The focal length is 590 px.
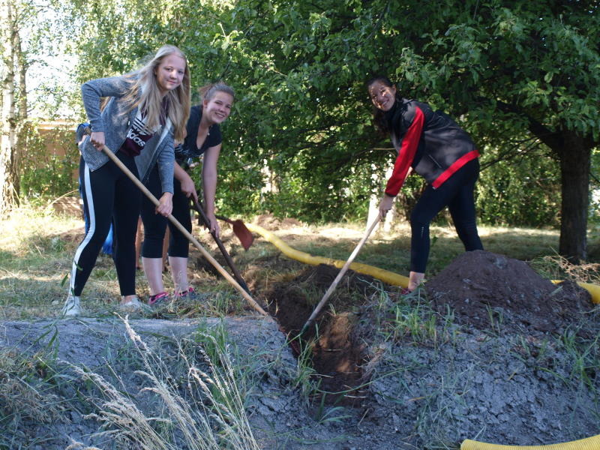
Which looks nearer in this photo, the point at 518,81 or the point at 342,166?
the point at 518,81

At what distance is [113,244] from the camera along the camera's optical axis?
3.96m

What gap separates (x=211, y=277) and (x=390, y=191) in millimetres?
2003

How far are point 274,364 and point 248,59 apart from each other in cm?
239

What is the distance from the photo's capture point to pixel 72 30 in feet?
42.2

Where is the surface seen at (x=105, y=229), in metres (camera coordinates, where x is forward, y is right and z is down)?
(3.60, -1.20, 0.03)

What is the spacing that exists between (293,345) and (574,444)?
1688 mm

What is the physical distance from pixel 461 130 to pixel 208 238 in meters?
5.03

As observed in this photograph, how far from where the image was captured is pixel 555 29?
3859 millimetres

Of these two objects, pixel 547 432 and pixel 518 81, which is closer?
pixel 547 432

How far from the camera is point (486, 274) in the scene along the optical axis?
344 centimetres

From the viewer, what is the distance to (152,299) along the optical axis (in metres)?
4.02

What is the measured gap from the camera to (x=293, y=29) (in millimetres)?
4539

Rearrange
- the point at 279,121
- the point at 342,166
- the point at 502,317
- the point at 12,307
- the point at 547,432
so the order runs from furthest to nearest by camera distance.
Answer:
the point at 342,166, the point at 279,121, the point at 12,307, the point at 502,317, the point at 547,432

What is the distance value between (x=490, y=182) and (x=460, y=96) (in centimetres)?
699

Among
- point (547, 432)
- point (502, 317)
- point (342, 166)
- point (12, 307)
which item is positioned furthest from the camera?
point (342, 166)

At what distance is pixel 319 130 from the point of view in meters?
5.84

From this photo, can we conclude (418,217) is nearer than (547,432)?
No

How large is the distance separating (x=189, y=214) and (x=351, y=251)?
11.1ft

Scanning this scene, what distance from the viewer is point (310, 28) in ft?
14.0

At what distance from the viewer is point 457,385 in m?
2.81

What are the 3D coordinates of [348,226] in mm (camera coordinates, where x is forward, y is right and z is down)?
(10469, 865, 34)

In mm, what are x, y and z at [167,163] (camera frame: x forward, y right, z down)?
(3828, -866, -405)
